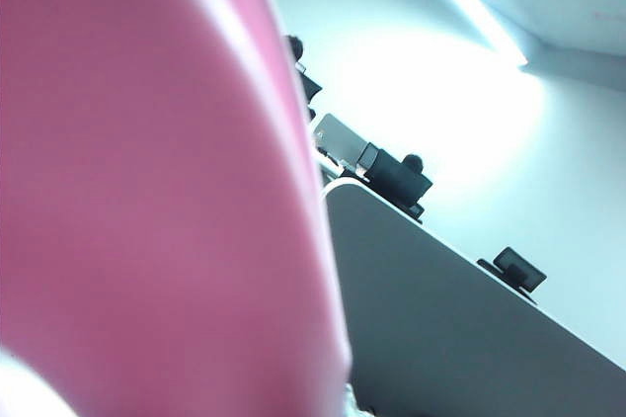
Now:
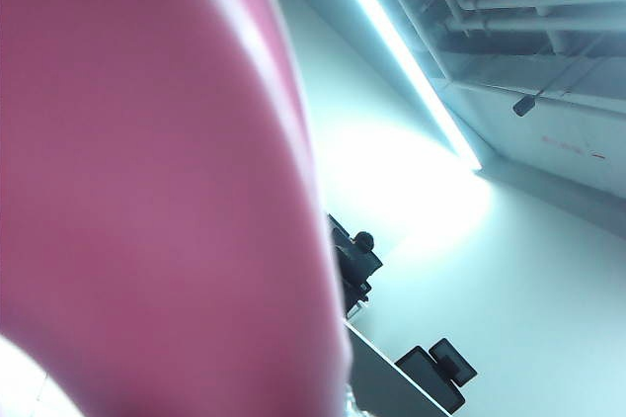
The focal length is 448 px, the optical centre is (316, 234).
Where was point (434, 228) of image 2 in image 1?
[484, 138]
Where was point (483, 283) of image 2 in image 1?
[543, 185]
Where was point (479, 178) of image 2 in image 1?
[527, 74]
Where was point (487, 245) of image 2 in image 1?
[543, 145]
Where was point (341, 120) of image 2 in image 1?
[368, 39]
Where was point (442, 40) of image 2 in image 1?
out of view
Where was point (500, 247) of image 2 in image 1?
[558, 145]
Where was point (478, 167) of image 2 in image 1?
[524, 62]
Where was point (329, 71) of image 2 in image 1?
out of view
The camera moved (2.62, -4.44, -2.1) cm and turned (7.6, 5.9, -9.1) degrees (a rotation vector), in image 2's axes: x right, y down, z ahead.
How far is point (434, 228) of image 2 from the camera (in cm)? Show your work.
In image 1: (484, 138)
Lens distortion: small
Without the rotation = (484, 138) rotated by (-7.6, -5.9, 9.1) degrees = (439, 223)
Disparity in x = 439 − 434 = 5 px, too small to triangulate
Depth by eye ≈ 459.8 cm
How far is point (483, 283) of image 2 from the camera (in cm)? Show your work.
In image 1: (543, 185)
Lens distortion: small
Without the rotation = (543, 185) rotated by (-7.6, -5.9, 9.1) degrees = (488, 277)
Disparity in y = 277 − 283 = -6 px, too small to triangulate
Depth by eye ≈ 384.5 cm
